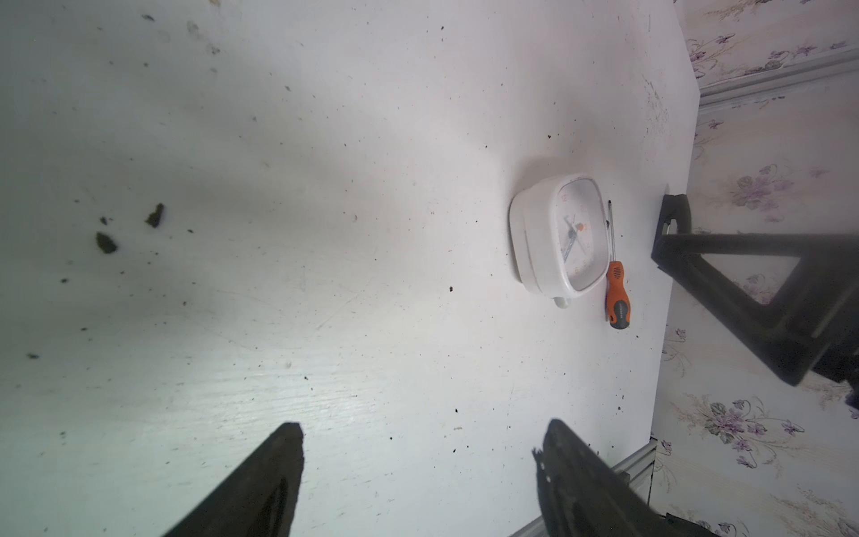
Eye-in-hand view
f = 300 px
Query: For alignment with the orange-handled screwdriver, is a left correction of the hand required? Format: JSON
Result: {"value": false}
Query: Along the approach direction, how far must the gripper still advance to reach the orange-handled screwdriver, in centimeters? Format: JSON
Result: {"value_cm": 26.8}
